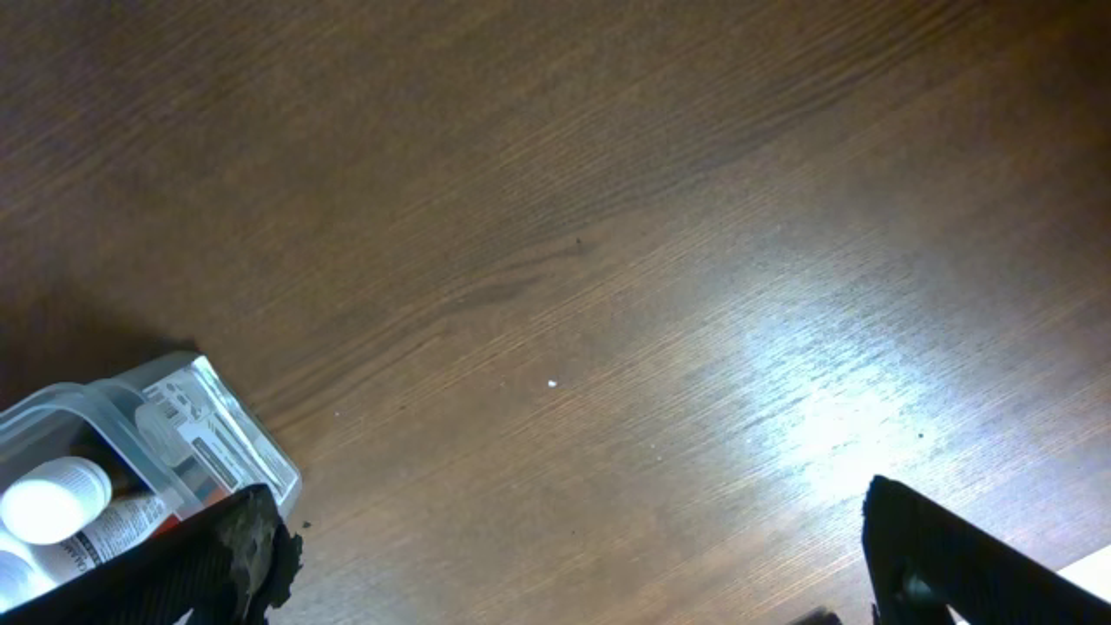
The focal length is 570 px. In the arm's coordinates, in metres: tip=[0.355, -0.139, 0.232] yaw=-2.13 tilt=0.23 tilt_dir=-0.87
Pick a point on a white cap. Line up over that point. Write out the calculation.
White cap: at (59, 495)
Spot straight below the gripper: (523, 283)
Offset right in the image ~ -0.186 m
Offset up in the image ~ -0.065 m
Image right, in the arm's axes = (cos(yaw), sin(yaw)) = (cos(-2.13), sin(-2.13)) = (-0.531, -0.848)
Image up, in the arm's axes = (-sin(yaw), cos(yaw)) = (0.848, -0.531)
Move = offset right * image right + offset up * image up = -0.186 * (-0.531, -0.848) + (-0.065) * (0.848, -0.531) = (0.044, 0.192) m
Goal = tip + move = (0.355, -0.139) + (0.044, 0.192) = (0.399, 0.053) m
Distance to move = sqrt(0.044**2 + 0.192**2) = 0.197 m
Lined up before moving (within 0.02 m)? 0.197 >= 0.02, so no
